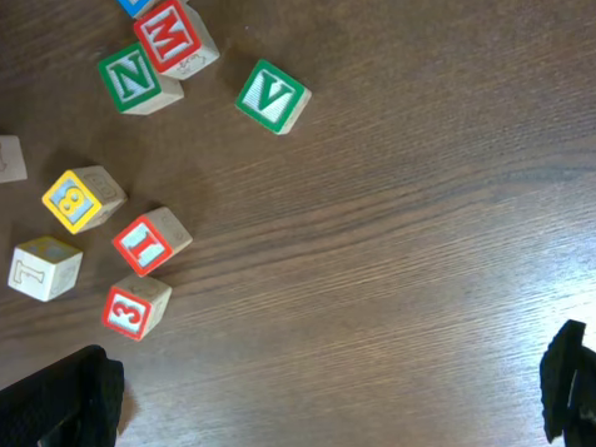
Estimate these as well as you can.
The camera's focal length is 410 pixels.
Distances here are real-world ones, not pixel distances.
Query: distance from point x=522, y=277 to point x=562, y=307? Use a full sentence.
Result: Measured in 3D, the distance from point x=522, y=277 to point x=562, y=307 is 33 mm.
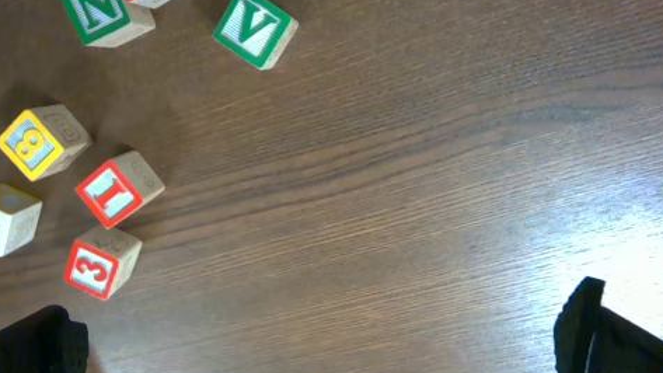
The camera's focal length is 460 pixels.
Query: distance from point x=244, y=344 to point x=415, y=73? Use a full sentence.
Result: Measured in 3D, the distance from point x=244, y=344 to point x=415, y=73 is 202 mm.
